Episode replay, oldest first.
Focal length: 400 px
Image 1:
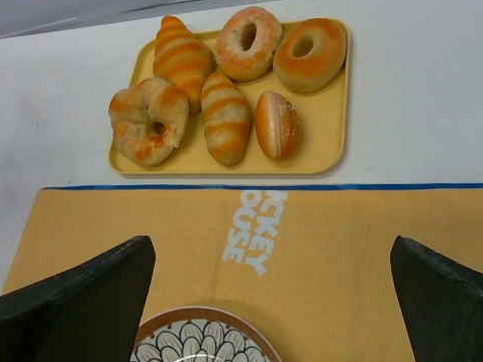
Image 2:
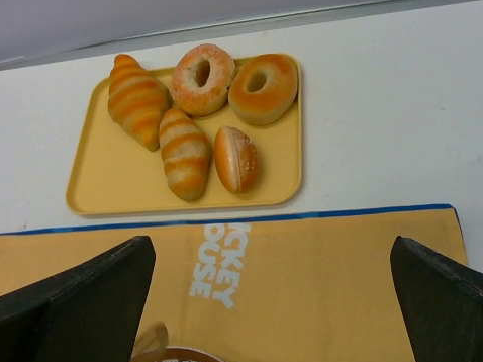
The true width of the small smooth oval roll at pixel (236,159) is 49 mm.
